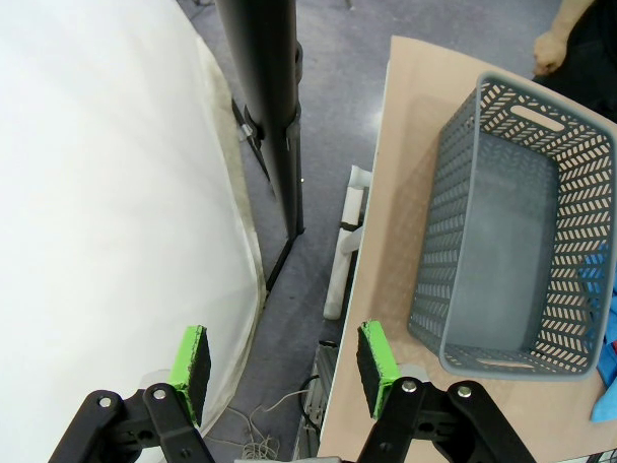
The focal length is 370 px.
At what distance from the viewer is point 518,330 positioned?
0.43 meters

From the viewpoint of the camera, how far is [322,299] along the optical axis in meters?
1.28

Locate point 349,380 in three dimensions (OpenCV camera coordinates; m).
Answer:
(0.051, 0.182, 0.425)

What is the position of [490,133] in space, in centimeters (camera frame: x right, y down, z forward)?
(24.6, -13.3, 44.6)

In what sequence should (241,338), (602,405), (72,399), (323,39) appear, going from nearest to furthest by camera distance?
(72,399), (602,405), (241,338), (323,39)

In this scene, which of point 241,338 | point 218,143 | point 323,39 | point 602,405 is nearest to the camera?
point 602,405

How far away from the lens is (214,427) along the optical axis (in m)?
1.22

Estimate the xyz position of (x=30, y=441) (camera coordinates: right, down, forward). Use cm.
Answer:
(-21.8, 16.4, 19.4)

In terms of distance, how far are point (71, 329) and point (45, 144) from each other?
0.19 m

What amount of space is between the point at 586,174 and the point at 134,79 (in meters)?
0.74

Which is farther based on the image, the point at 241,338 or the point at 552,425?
the point at 241,338

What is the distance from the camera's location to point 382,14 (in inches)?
55.17

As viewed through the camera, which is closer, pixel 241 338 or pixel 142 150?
pixel 142 150

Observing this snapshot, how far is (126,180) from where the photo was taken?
0.47 metres

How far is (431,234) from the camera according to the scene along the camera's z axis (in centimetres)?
40.8

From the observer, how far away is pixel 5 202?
0.23m

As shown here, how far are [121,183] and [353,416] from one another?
43.3cm

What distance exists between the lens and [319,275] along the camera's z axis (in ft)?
4.24

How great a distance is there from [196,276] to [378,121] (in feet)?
3.23

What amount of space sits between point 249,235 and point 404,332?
34.23 inches

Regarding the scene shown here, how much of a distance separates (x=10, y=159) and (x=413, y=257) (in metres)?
0.45

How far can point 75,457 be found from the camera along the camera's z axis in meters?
0.06

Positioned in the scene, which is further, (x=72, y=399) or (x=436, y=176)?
(x=436, y=176)
